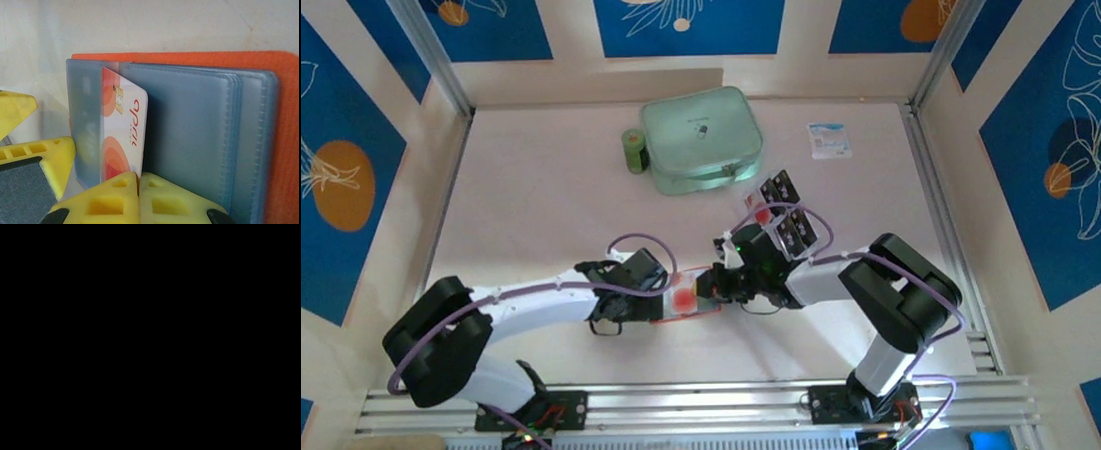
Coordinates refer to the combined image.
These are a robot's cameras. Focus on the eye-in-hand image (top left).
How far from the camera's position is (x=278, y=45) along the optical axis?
64 mm

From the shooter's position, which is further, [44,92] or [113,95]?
[44,92]

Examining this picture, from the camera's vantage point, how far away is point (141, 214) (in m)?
0.063

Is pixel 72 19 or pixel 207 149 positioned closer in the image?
pixel 207 149

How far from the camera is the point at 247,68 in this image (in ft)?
0.228

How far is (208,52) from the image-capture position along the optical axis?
0.261 feet

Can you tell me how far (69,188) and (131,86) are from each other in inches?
6.07

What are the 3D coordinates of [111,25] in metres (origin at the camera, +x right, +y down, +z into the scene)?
(-0.021, -0.048, 0.122)

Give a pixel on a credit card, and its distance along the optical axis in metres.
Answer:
[123,132], 0.101 metres

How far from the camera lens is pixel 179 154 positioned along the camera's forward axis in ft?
0.274

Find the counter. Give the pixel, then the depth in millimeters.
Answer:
(182, 6), 86 millimeters

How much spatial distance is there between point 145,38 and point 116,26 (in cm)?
2.5

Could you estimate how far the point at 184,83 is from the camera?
7.7 centimetres

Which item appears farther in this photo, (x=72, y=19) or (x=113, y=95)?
(x=72, y=19)

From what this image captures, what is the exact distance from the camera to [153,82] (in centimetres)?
8.9

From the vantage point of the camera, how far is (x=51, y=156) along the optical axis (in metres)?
0.133

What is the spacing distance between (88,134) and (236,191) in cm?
9.6

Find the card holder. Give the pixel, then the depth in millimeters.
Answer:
(255, 103), 63 millimeters

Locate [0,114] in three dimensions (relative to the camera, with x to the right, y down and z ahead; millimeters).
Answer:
(-145, 3, 208)

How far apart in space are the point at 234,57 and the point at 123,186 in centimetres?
5.9
